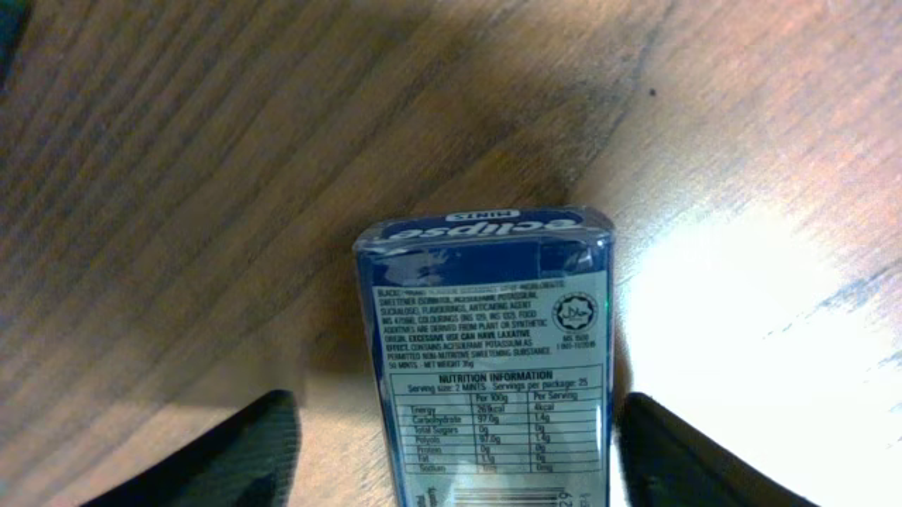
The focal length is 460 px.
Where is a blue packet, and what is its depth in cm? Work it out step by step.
Position in the image: (486, 280)
Endpoints: (372, 357), (612, 357)
Apparent size = 612 - 372 = 240 px
Actual size ~ 3.7 cm
Distance from the camera = focal length * actual size / apparent size = 460 * 3.7 / 240 = 7.1 cm
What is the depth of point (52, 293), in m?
0.098
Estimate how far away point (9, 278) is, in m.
0.098
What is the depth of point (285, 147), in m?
0.085
